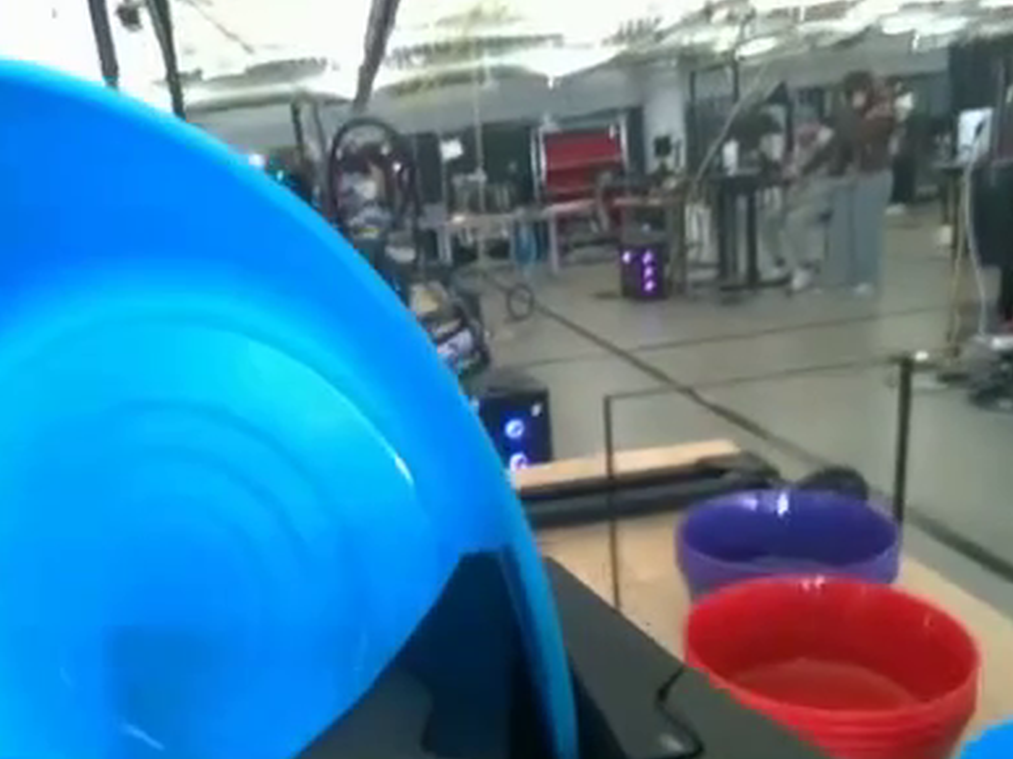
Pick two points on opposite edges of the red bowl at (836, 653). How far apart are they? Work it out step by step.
Real size: about 13.1 cm
Edge pixels: (721, 590), (963, 726)
Apparent size = sqrt((963 - 721)^2 + (726 - 590)^2) = 278 px
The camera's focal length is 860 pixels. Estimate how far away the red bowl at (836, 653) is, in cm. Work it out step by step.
Depth = focal length * real size / apparent size = 860 * 13.1 / 278 = 40.5 cm
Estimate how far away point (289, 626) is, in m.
0.150
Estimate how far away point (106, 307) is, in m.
0.139
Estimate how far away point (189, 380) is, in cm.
14.2
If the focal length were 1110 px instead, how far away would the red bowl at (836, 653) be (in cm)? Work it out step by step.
Depth = focal length * real size / apparent size = 1110 * 13.1 / 278 = 52.3 cm
